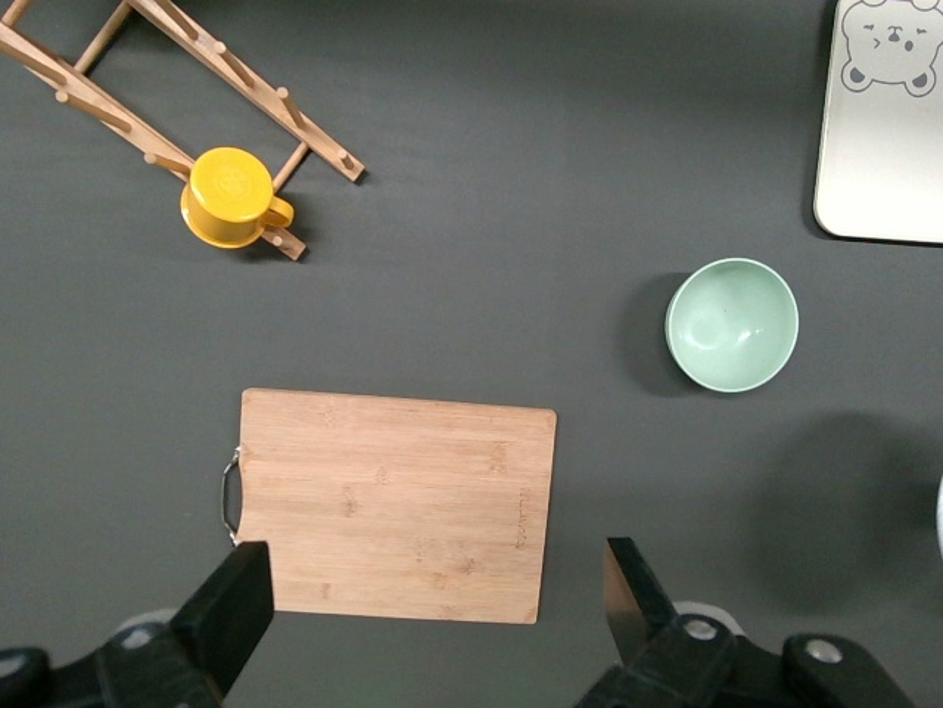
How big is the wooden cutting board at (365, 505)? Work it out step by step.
Physical size ≈ 32.5 cm
Edge pixels: (244, 497), (545, 518)
Size in the image = sqrt((545 - 244)^2 + (518 - 497)^2) = 302 px
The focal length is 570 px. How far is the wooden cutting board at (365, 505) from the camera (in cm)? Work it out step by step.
Depth = focal length * physical size / size in the image = 570 * 32.5 / 302 = 61.3 cm
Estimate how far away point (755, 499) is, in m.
0.642
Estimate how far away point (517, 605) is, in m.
0.630
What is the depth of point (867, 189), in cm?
61.6
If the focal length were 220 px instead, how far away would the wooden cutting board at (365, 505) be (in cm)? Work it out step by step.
Depth = focal length * physical size / size in the image = 220 * 32.5 / 302 = 23.7 cm
